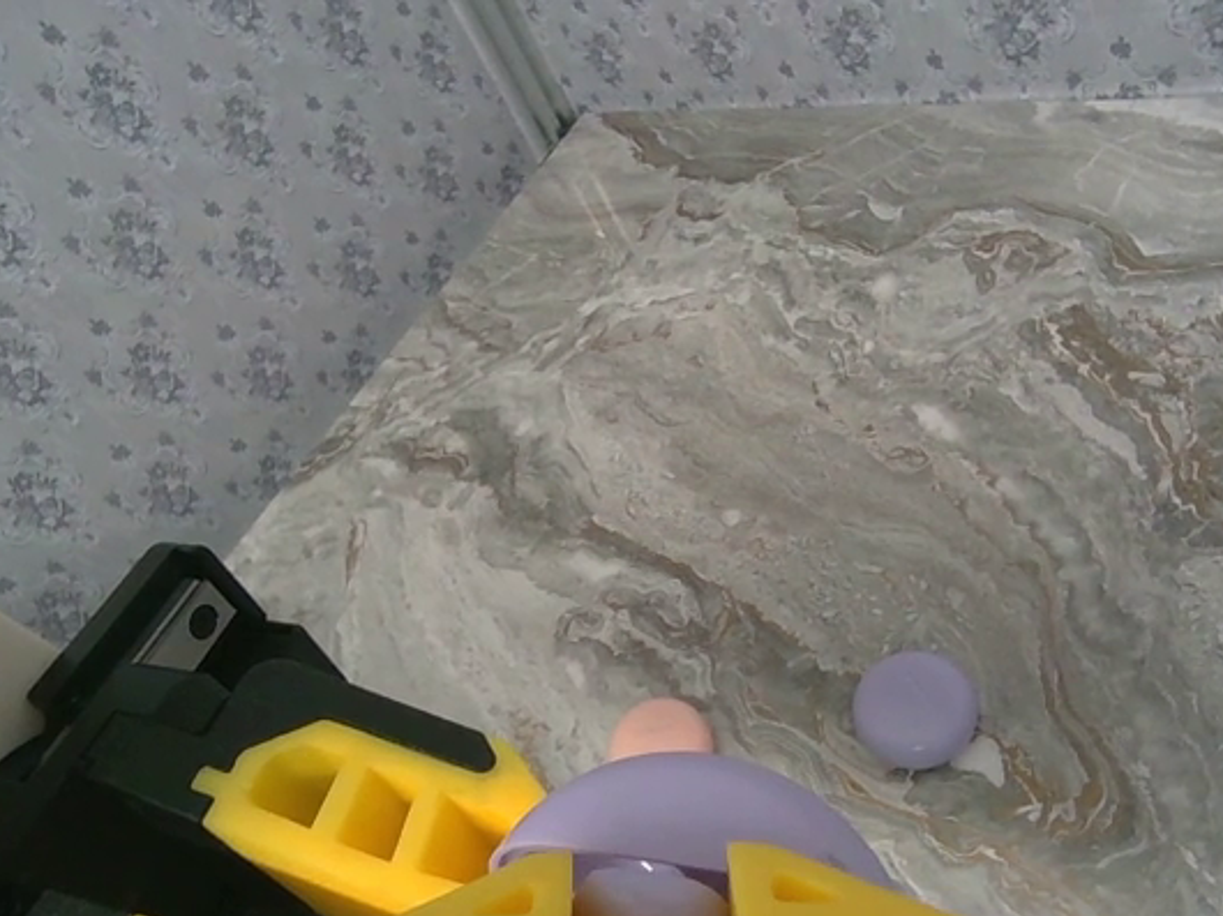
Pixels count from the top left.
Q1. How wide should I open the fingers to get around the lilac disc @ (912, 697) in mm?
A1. 48

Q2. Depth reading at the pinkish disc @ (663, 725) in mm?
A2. 406

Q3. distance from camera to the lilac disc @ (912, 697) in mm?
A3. 366

